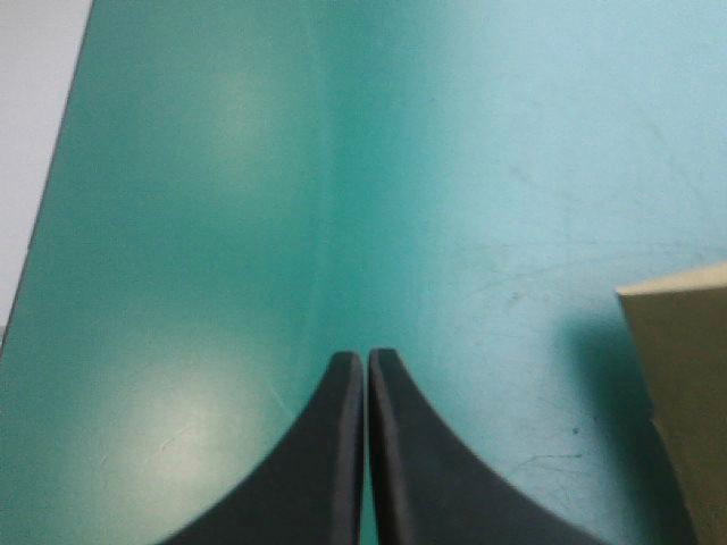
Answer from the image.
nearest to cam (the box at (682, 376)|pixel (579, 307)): the box at (682, 376)
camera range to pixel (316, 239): 37 centimeters
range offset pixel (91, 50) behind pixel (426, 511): 36 centimeters
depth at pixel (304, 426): 9 centimeters
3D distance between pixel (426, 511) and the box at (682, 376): 23 centimeters
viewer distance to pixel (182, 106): 40 centimeters
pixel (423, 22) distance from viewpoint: 40 centimeters
